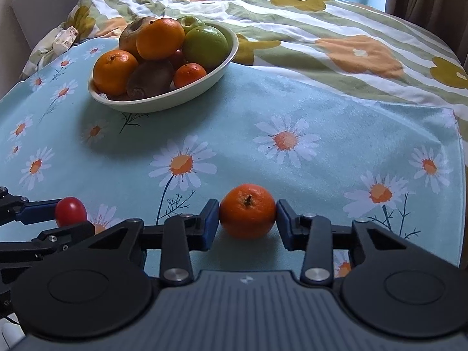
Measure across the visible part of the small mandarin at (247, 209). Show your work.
Real span ≈ 3.3 cm
Opposite edges: (247, 183), (247, 239)
Span in the image = 239 − 183 = 56 px
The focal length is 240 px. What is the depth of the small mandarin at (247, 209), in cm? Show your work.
Distance from the camera = focal length × real span ÷ span in the image = 240 × 3.3 ÷ 56 = 14.1 cm
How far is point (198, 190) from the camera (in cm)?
19.1
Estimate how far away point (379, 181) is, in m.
0.18
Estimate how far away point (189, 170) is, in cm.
20.4
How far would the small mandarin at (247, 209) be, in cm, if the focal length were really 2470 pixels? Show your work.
Distance from the camera = focal length × real span ÷ span in the image = 2470 × 3.3 ÷ 56 = 145.6 cm
